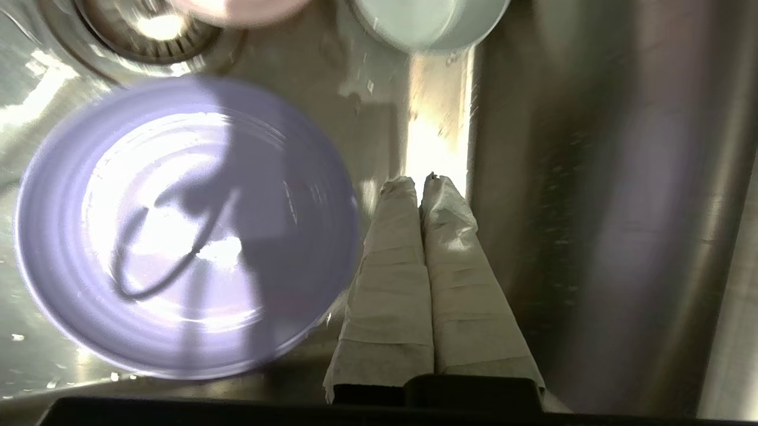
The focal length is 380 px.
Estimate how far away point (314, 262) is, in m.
0.30
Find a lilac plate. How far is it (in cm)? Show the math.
Pixel: (188, 213)
Endpoints: (146, 84), (226, 375)
Span in the image = sqrt((226 - 146)^2 + (375 - 84)^2) = 302 px
Actual span ≈ 21.5 cm
Depth = focal length * actual span / span in the image = 380 * 21.5 / 302 = 27.1 cm
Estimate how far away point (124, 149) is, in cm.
25.2
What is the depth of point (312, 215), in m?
0.29
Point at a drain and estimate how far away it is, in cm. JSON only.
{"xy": [151, 33], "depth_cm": 24.8}
